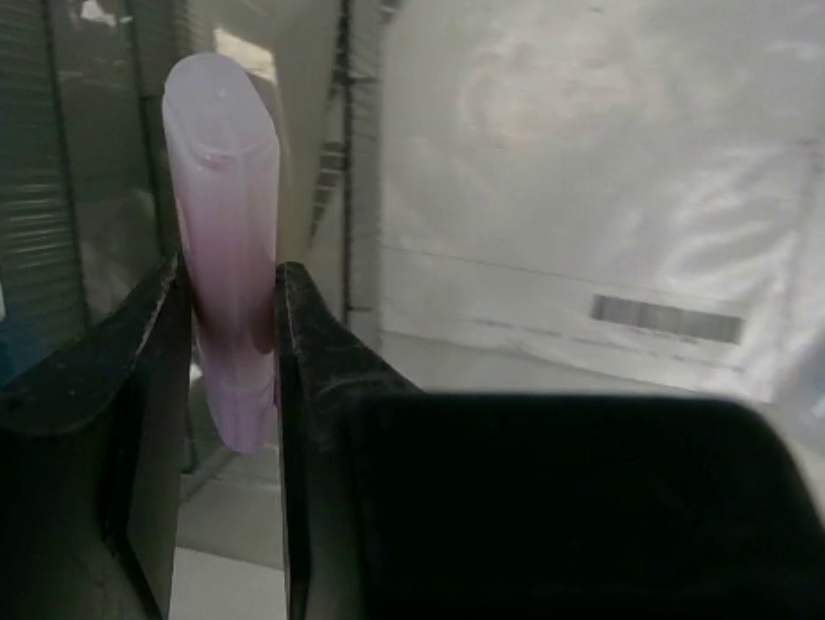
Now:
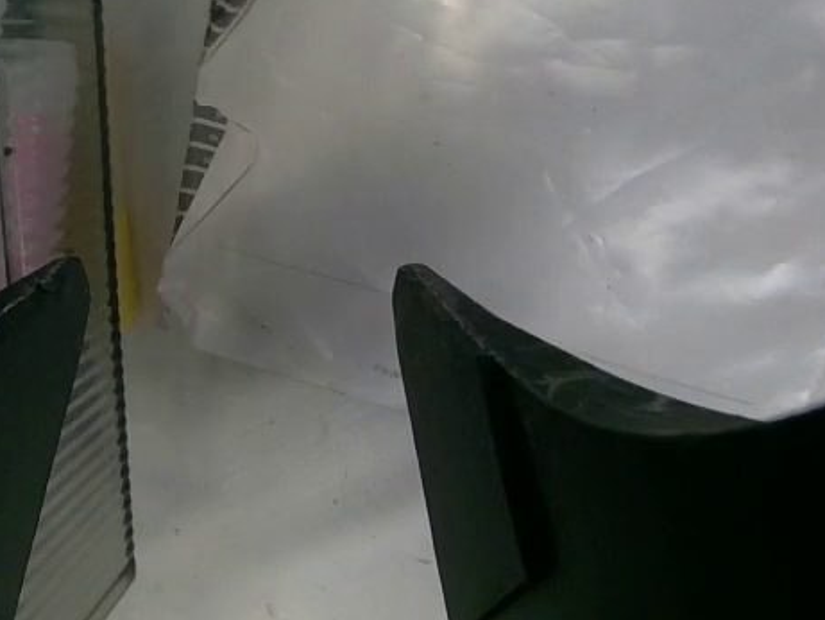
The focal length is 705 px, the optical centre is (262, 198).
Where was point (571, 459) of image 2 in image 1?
on the gripper
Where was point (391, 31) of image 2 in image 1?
[461, 76]
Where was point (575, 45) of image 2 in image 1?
[587, 73]
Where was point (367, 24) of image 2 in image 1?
[445, 73]
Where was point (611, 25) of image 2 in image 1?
[609, 59]
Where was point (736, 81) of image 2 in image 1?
[695, 86]
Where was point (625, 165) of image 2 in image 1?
[632, 149]
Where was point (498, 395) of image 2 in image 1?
on the gripper
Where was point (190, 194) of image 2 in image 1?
[320, 206]
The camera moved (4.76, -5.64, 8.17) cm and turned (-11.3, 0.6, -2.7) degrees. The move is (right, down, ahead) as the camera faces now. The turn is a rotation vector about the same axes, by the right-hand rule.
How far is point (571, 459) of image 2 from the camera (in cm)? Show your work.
In image 1: it moves with the camera, so can't triangulate
Estimated depth ~ 6.5 cm
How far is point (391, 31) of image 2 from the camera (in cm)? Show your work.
In image 1: (461, 76)
Lens distortion: small
Corrected for the turn = (461, 76) rotated by (11.3, -0.6, 2.7) degrees = (473, -63)
Shift in y = -63 - 31 = -94 px
Pixels from centre = -63 - 198 = -261 px
Depth = (focal length * move down - pixels from centre * move ahead) / shift = (705 * (-5.64) - (-261) * 8.17) / (-94) = (-3976.2 - (-2132.37)) / (-94) = -1843.83 / (-94) = 19.6 cm
